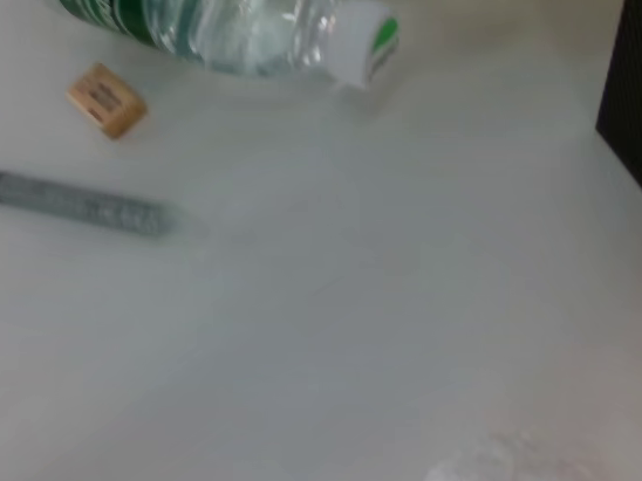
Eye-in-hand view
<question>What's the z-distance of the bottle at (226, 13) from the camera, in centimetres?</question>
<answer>28.2 cm.</answer>
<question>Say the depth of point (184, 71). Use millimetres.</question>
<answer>333 mm.</answer>
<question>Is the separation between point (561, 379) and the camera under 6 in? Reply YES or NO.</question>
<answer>NO.</answer>
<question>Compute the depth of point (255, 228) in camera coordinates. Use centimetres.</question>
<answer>29.0 cm.</answer>
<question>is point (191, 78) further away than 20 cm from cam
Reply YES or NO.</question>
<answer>YES.</answer>
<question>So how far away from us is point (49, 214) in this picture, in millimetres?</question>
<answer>314 mm.</answer>
